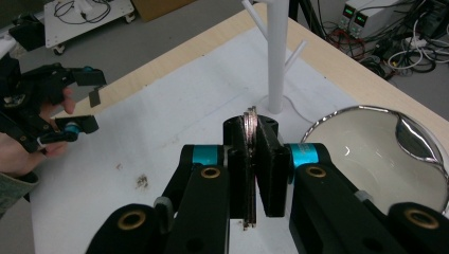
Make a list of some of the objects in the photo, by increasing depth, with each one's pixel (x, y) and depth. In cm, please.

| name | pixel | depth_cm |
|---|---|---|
| white bowl | [389, 156] | 23.7 |
| power supply | [375, 15] | 114.9 |
| white wheeled cart | [65, 20] | 174.7 |

